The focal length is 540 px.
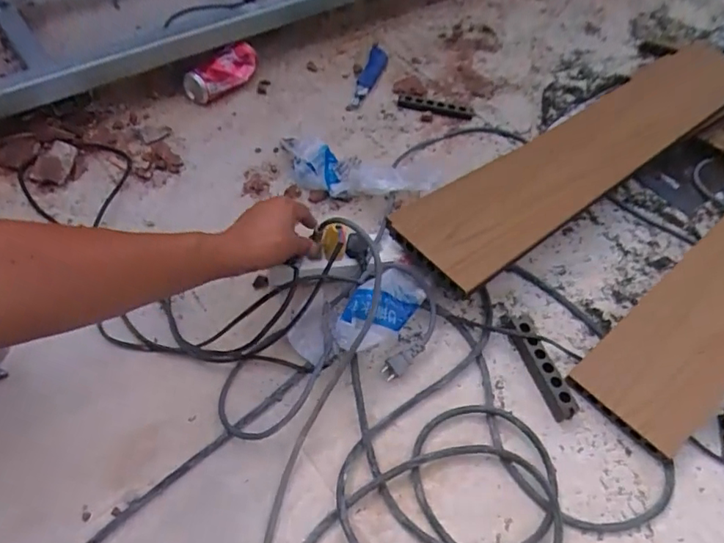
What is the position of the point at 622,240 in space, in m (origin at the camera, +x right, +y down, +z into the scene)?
(0.401, -0.048, 0.827)

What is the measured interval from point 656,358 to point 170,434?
1.919ft

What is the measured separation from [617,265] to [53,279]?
72.1cm

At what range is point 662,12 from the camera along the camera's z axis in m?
1.244

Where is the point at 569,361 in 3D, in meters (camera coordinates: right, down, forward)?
(0.269, 0.116, 0.697)

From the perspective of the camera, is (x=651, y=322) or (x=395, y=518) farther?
(x=651, y=322)

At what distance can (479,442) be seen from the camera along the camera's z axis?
0.633m

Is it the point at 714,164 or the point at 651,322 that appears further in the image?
the point at 714,164

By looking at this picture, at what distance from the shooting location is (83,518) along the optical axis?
56.5cm

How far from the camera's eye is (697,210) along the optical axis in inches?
34.02

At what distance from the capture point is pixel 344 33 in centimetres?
110.3

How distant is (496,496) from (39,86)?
2.846 ft

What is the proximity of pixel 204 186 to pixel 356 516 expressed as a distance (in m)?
0.528

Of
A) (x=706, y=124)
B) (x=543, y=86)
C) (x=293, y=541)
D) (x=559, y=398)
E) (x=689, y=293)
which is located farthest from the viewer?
(x=543, y=86)

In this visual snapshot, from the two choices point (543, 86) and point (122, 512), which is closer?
point (122, 512)

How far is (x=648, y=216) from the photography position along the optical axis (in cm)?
86.0

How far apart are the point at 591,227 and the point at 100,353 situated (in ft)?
2.372

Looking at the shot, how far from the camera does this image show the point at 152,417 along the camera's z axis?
0.629 metres

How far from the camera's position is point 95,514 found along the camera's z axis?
1.862 ft

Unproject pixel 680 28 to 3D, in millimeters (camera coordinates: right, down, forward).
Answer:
(707, -540, 1191)

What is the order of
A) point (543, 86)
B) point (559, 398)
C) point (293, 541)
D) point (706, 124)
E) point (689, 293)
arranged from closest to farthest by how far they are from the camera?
point (293, 541) → point (559, 398) → point (689, 293) → point (706, 124) → point (543, 86)

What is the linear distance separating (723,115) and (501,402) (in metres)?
0.684

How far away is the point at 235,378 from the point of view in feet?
2.176
